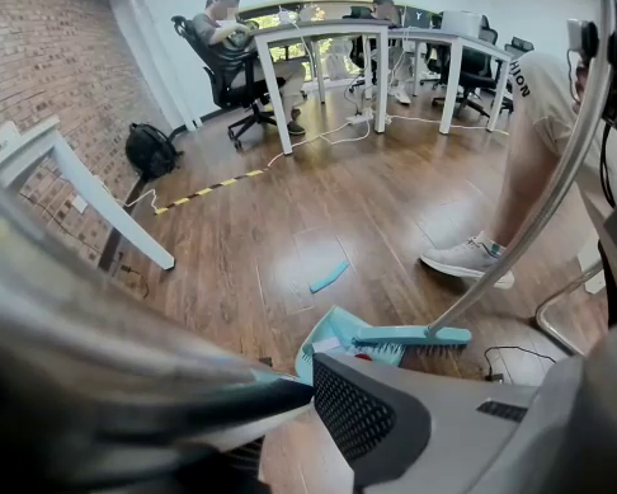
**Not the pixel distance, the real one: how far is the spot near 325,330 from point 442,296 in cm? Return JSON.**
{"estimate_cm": 41.8}

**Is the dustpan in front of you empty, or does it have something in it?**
The dustpan has a few bits of litter in it.

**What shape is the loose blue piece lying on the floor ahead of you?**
A thin, slightly curved strip

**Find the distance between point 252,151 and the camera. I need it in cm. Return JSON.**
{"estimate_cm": 137.3}

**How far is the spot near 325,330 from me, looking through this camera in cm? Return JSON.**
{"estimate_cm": 54.5}

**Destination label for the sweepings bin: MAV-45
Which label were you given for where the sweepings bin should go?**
MAV-45

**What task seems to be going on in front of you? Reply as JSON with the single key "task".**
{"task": "sweeping litter off the floor into a dustpan"}

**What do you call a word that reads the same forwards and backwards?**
A palindrome

